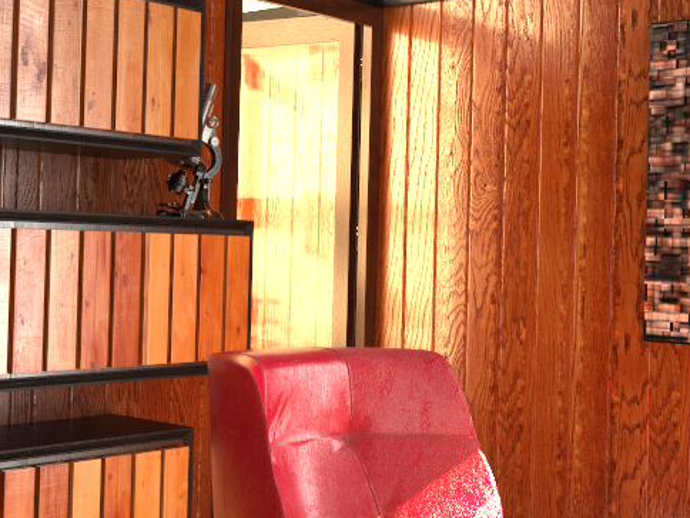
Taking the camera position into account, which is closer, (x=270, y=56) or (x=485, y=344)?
(x=485, y=344)

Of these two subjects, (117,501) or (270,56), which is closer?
(117,501)

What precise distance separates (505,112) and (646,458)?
109 centimetres

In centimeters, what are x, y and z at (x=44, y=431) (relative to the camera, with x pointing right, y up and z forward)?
(-70, -41, 293)

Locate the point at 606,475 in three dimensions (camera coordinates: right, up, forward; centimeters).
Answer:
(73, -61, 368)

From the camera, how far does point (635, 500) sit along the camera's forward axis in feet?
11.9

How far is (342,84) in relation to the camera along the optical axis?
4.18m

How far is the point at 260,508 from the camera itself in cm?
192

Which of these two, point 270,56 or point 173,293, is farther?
point 270,56

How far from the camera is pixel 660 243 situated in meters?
3.52

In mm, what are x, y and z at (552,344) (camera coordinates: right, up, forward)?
(602, -249, 3780)

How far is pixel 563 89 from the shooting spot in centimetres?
376

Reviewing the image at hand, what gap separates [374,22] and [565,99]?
722 millimetres

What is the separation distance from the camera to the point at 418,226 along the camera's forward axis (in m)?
4.07

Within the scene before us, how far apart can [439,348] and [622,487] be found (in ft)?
2.30

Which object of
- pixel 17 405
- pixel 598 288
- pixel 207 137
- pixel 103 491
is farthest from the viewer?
pixel 598 288

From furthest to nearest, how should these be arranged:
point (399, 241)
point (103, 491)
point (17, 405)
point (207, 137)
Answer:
point (399, 241) > point (207, 137) > point (17, 405) > point (103, 491)

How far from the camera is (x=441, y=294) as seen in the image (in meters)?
4.02

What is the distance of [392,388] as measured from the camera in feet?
7.68

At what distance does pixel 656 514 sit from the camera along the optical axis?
11.8 ft

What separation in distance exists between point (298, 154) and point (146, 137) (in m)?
1.34

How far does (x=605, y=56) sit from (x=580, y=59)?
2.9 inches

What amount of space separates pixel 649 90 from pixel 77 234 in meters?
1.67
